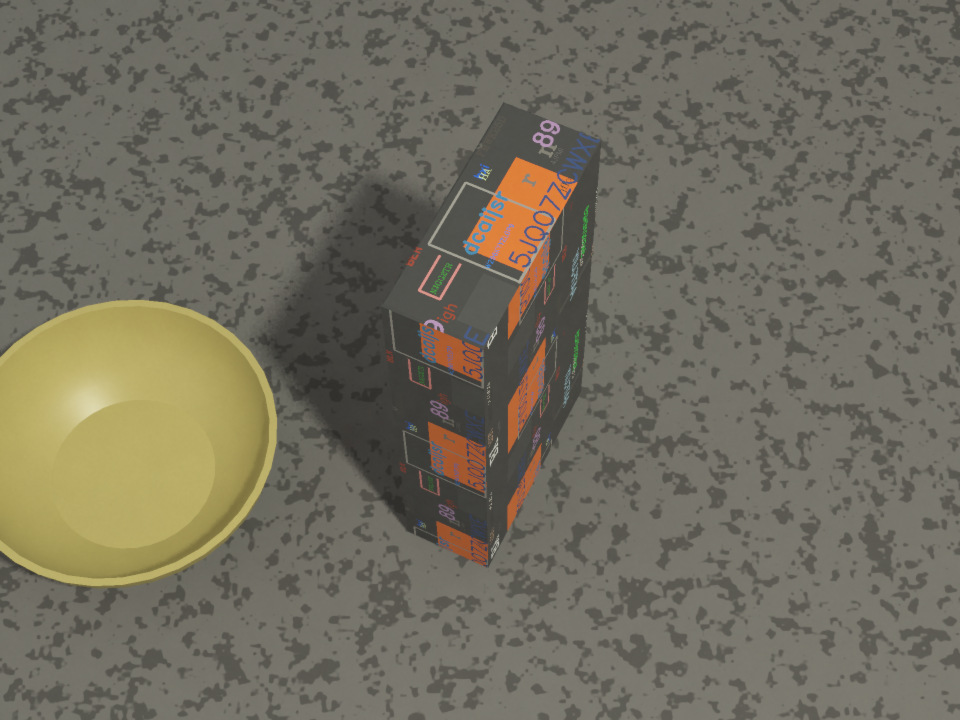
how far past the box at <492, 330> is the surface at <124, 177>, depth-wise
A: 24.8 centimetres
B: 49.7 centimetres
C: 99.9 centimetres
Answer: A
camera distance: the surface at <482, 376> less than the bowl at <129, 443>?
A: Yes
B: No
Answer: A
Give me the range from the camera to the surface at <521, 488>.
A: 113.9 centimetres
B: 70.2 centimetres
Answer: B
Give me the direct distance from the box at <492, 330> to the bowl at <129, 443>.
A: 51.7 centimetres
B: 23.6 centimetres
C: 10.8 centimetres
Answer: B
